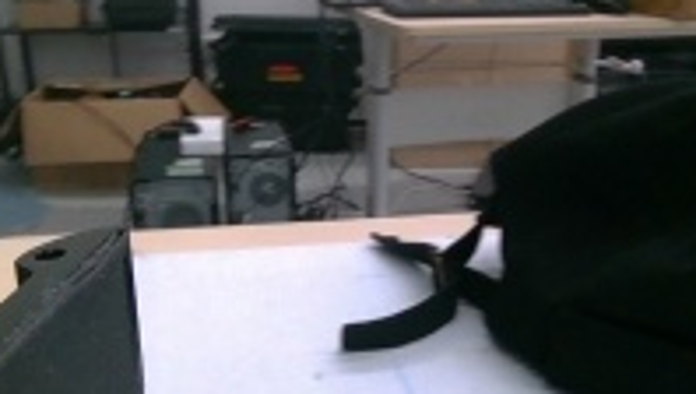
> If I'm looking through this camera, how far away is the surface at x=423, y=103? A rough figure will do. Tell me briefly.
1.9 meters from the camera.
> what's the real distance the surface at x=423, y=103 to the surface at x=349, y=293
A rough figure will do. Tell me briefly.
Roughly 1.6 meters in a straight line.
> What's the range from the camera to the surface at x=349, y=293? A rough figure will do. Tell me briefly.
Approximately 0.4 meters.
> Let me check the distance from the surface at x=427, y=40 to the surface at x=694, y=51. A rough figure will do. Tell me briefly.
Approximately 1.7 meters.
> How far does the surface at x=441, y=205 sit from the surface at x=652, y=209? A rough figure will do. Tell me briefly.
My estimate is 2.1 meters.
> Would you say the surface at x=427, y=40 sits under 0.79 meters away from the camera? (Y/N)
N
